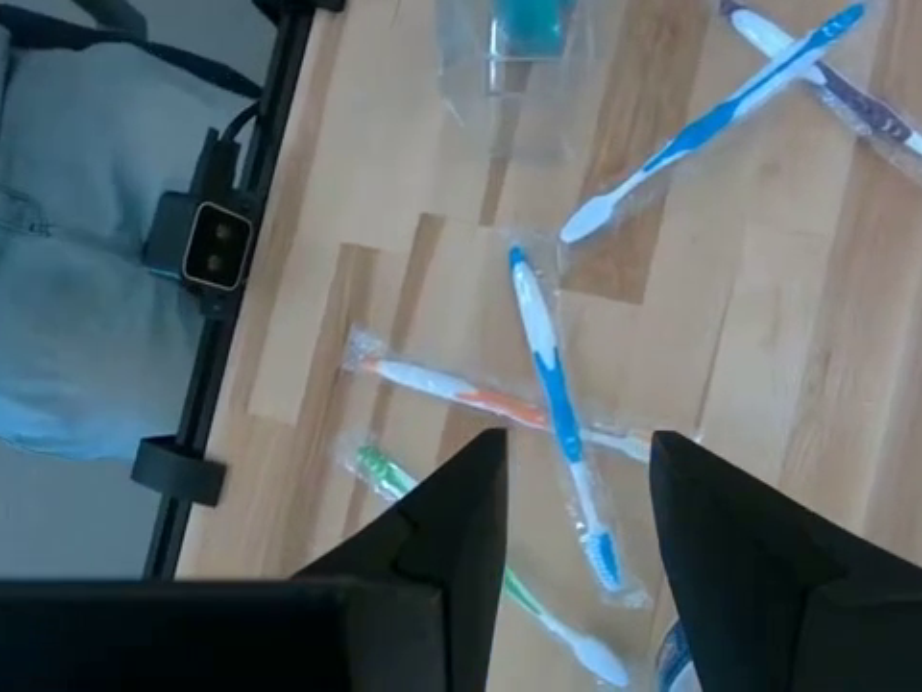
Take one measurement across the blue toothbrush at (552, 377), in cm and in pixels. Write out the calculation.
Real span ≈ 18.9 cm
Edges: (515, 246), (612, 590)
Apparent span = √((612 - 515)² + (590 - 246)²) = 357 px
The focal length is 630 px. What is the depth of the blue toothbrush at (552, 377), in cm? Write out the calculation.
Depth = focal length · real span / apparent span = 630 · 18.9 / 357 = 33.4 cm
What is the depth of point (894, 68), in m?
0.319
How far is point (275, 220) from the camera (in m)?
0.375
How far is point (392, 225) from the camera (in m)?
0.362
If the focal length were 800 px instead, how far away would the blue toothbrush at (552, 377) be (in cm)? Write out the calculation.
Depth = focal length · real span / apparent span = 800 · 18.9 / 357 = 42.4 cm
